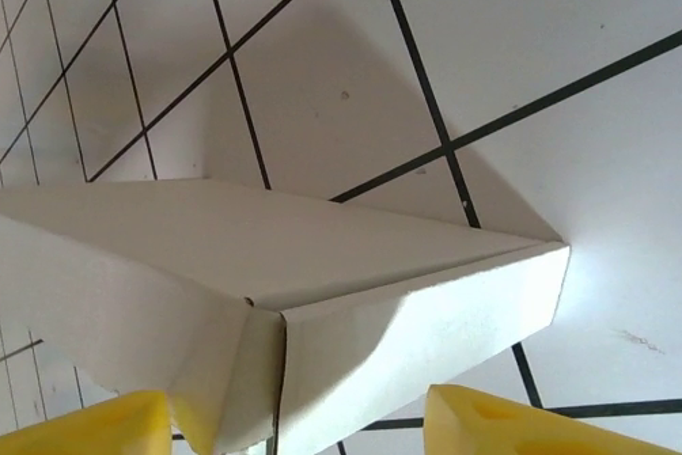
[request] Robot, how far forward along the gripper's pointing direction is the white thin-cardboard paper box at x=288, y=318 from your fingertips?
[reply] 0.9cm
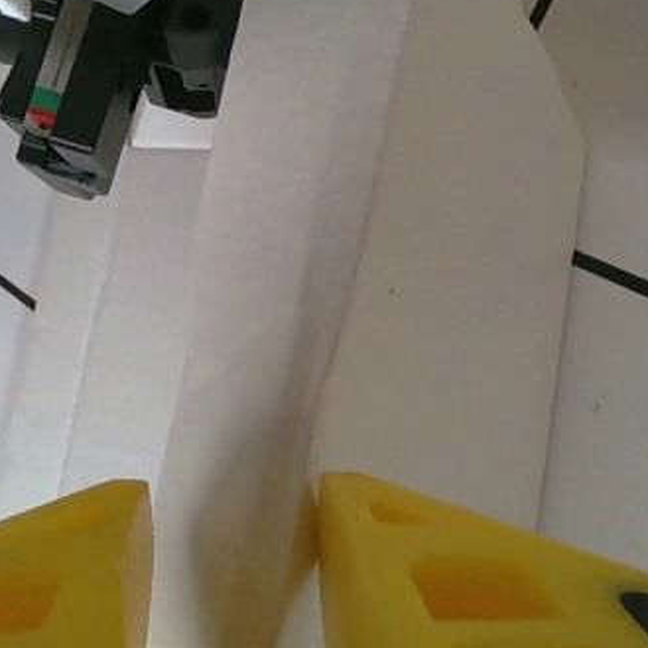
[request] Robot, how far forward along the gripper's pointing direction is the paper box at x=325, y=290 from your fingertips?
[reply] 1.8cm
